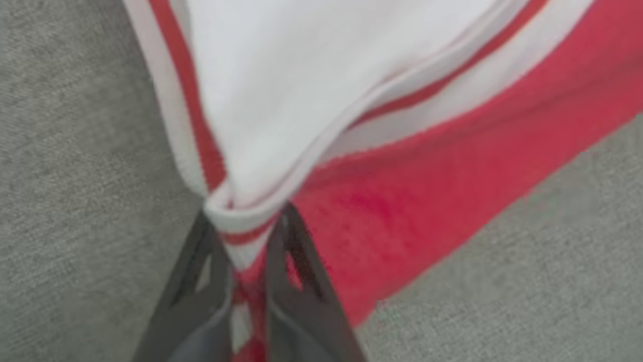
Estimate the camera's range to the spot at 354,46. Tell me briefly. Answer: About 0.127 meters from the camera.
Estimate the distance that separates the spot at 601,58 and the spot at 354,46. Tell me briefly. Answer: ~0.081 meters
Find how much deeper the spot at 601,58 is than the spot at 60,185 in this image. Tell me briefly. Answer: Depth difference is 0.038 meters.
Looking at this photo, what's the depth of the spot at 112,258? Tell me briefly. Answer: 0.136 meters from the camera.
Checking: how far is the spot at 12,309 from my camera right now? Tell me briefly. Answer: About 0.128 meters.
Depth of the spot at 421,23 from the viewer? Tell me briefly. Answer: Close to 0.136 meters.
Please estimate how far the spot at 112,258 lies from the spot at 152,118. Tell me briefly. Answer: approx 0.037 meters
